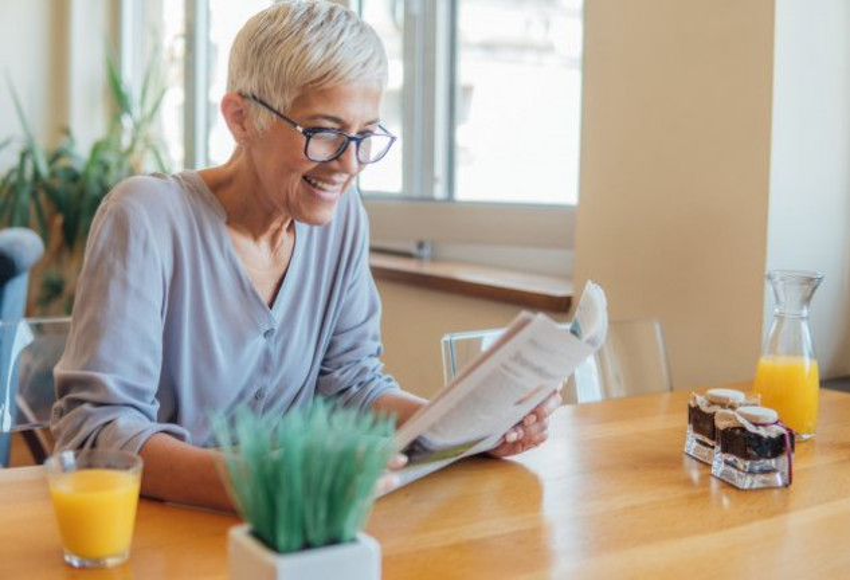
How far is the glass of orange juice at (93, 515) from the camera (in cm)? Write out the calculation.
Edge pixels: (93, 449), (93, 567)
Physical span ~ 10.2 cm
Span in pixels = 567 - 449 = 118 px
Focal length ~ 1060 px
Depth = focal length * physical span / span in pixels = 1060 * 10.2 / 118 = 91.6 cm
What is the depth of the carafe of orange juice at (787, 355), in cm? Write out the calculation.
Edge pixels: (804, 271), (798, 440)
Physical span ~ 23.4 cm
Span in pixels = sqrt((804 - 798)**2 + (440 - 271)**2) = 169 px
Depth = focal length * physical span / span in pixels = 1060 * 23.4 / 169 = 146.8 cm
